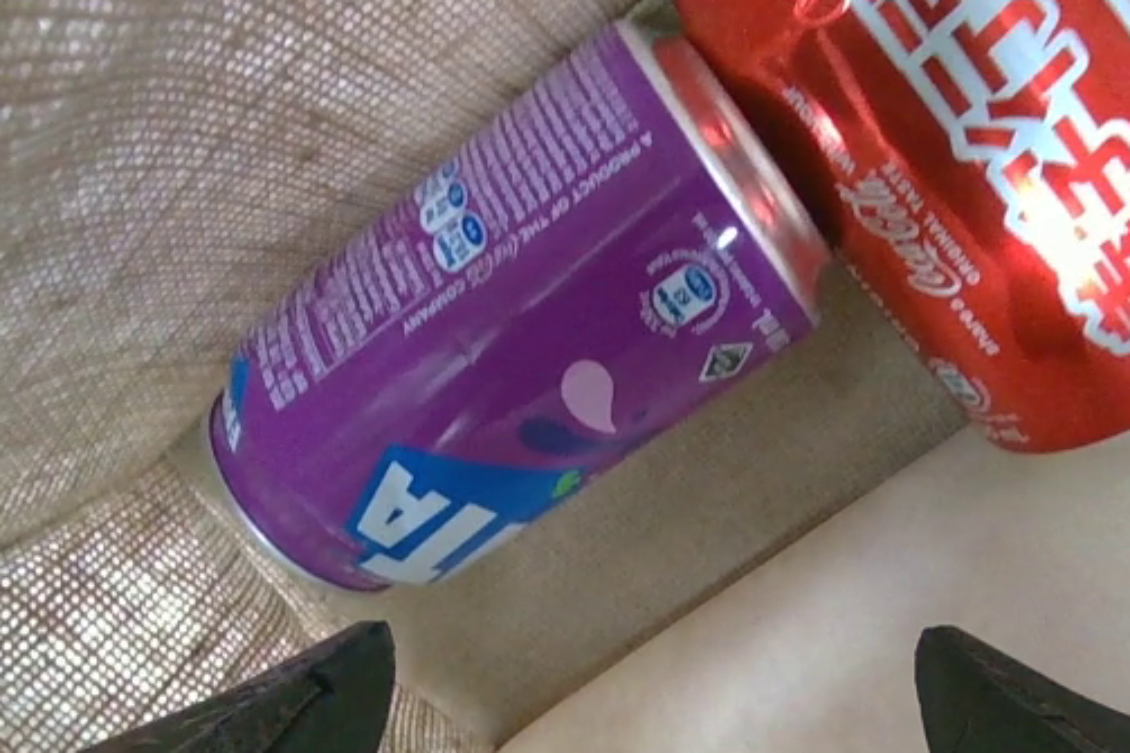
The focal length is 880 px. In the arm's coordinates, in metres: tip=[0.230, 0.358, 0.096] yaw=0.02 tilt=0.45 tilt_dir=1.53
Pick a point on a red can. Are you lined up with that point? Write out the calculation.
Red can: pixel (996, 131)
Spot straight below the gripper: (651, 455)
Error right in the picture ≈ 0.053 m
Error up in the picture ≈ 0.077 m
Picture right, in the arm's axes = (cos(yaw), sin(yaw)) = (cos(0.02), sin(0.02)) = (1.000, 0.020)
Picture up, in the arm's axes = (-sin(yaw), cos(yaw)) = (-0.020, 1.000)
Move = error right × picture right + error up × picture up = 0.053 × (1.000, 0.020) + 0.077 × (-0.020, 1.000) = (0.051, 0.078) m
New position = tip + move = (0.230, 0.358) + (0.051, 0.078) = (0.281, 0.436) m
Length of the move = √(0.051² + 0.078²) = 0.093 m
Lined up (within 0.02 m)? 0.093 ≥ 0.02, so no
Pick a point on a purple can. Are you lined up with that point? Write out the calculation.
Purple can: pixel (612, 255)
Spot straight below the gripper: (651, 455)
Error right in the picture ≈ -0.007 m
Error up in the picture ≈ 0.058 m
Picture right, in the arm's axes = (cos(yaw), sin(yaw)) = (cos(0.02), sin(0.02)) = (1.000, 0.020)
Picture up, in the arm's axes = (-sin(yaw), cos(yaw)) = (-0.020, 1.000)
Move = error right × picture right + error up × picture up = -0.007 × (1.000, 0.020) + 0.058 × (-0.020, 1.000) = (-0.008, 0.058) m
New position = tip + move = (0.230, 0.358) + (-0.008, 0.058) = (0.222, 0.416) m
Length of the move = √((-0.008)² + 0.058²) = 0.059 m
Lined up (within 0.02 m)? 0.059 ≥ 0.02, so no
